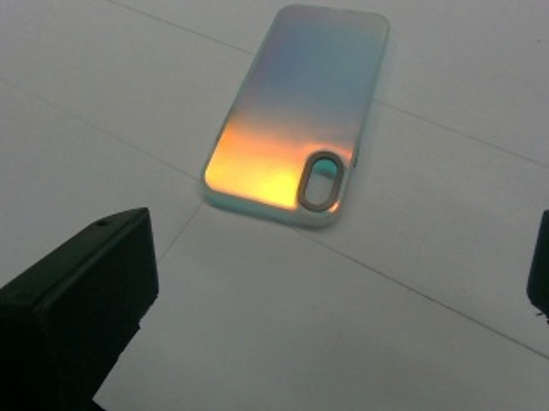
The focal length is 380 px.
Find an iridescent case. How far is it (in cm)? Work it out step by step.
Pixel: (284, 154)
Edges: (238, 95), (361, 126)
Size in pixels = sqrt((361 - 238)**2 + (126 - 95)**2) = 127 px
Actual size ~ 7.6 cm
Depth = focal length * actual size / size in pixels = 380 * 7.6 / 127 = 22.7 cm
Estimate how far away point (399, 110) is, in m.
0.218
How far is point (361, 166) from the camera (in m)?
0.204
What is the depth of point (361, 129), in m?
0.214
